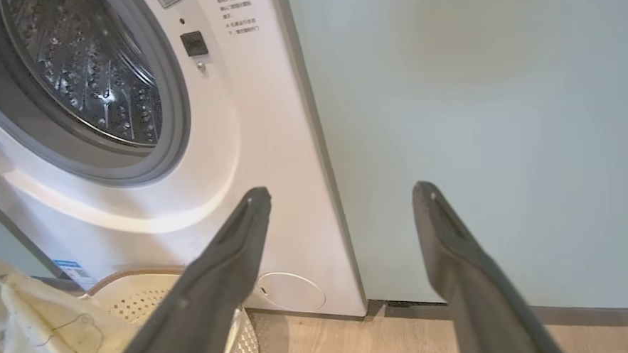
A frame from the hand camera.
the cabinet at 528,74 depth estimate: 26.2 centimetres
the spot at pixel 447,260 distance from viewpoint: 7.5 centimetres
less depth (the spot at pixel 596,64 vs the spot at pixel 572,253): the spot at pixel 596,64
